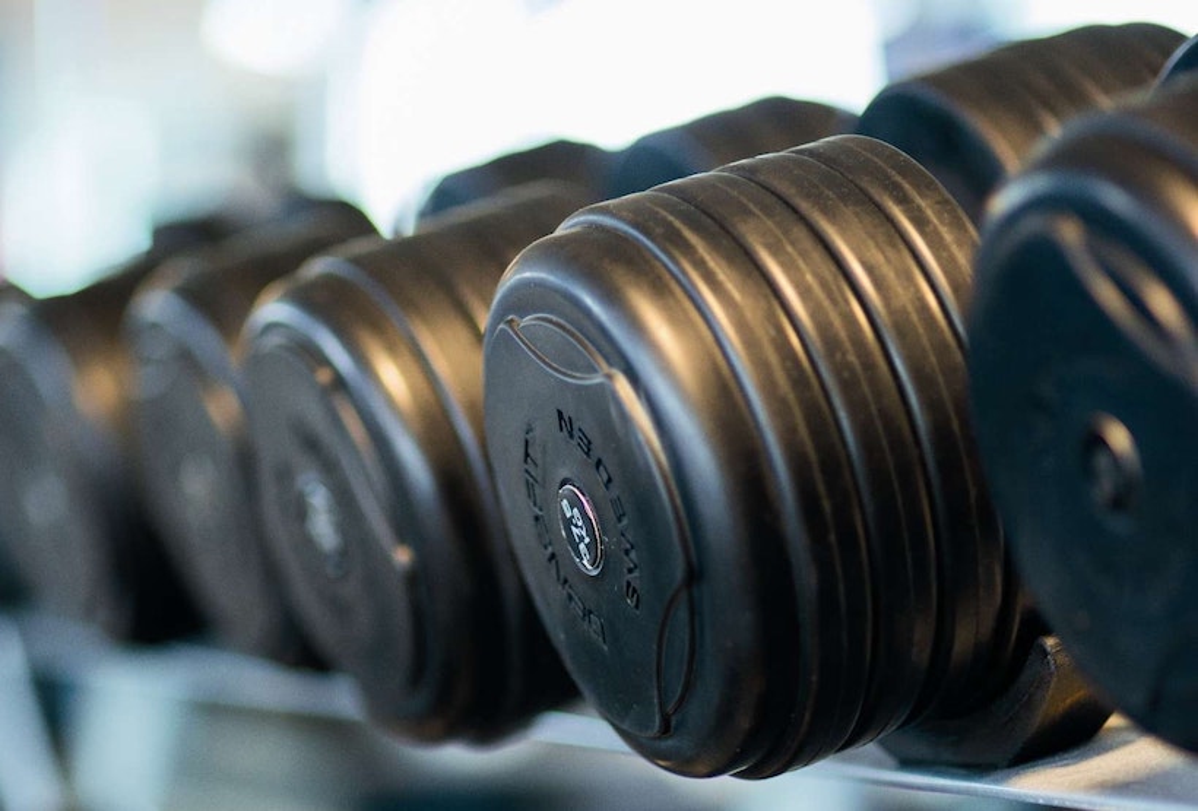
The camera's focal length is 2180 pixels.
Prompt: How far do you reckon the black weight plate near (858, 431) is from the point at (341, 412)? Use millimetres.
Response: 216 millimeters

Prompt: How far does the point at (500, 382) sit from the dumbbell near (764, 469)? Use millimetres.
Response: 106 millimeters

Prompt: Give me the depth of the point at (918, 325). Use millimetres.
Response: 607 millimeters

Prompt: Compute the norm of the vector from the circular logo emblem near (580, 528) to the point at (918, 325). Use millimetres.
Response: 116 millimeters

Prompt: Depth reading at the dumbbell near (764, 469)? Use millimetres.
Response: 589 millimeters

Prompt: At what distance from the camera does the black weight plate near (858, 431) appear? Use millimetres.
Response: 596 millimeters

